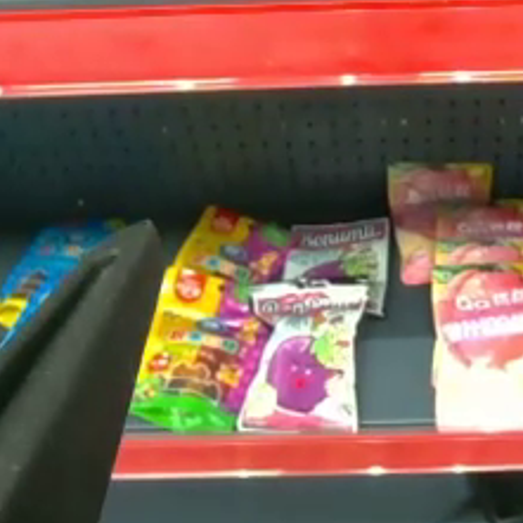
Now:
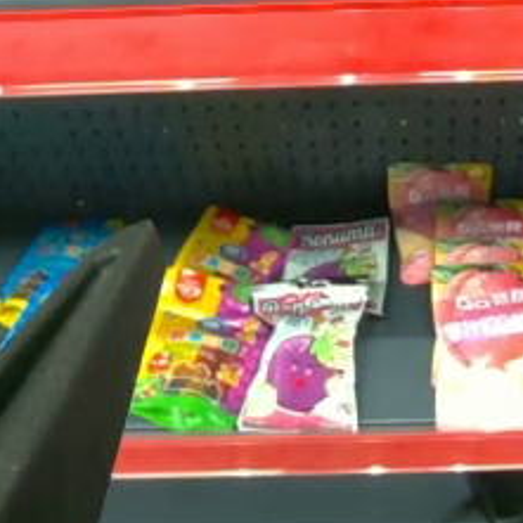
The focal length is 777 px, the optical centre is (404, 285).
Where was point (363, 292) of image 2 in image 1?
[363, 292]
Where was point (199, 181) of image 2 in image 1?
[199, 180]
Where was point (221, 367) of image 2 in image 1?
[220, 368]
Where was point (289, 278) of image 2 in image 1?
[289, 278]
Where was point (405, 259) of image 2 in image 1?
[405, 259]
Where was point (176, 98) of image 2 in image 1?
[175, 98]
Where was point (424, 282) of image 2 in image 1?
[424, 282]
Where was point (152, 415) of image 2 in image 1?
[152, 415]
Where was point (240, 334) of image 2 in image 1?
[239, 335]
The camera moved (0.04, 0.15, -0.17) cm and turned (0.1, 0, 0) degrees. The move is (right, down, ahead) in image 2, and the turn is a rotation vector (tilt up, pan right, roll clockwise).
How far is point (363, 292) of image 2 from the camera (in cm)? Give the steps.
Same point in image 1: (363, 292)
Lens distortion: small
With the camera's turn undone = (363, 292) rotated by (-0.1, 0, 0) degrees = (363, 293)
Shift in y = 293 - 292 = 1 px, too small to triangulate
Depth by eye ≈ 74.6 cm
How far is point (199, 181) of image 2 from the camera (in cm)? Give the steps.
Same point in image 1: (199, 180)
Lens distortion: small
With the camera's turn undone = (199, 180) rotated by (-0.1, 0, 0) degrees = (199, 181)
Shift in x = 199 - 199 = 0 px, too small to triangulate
Depth by eye ≈ 85.9 cm
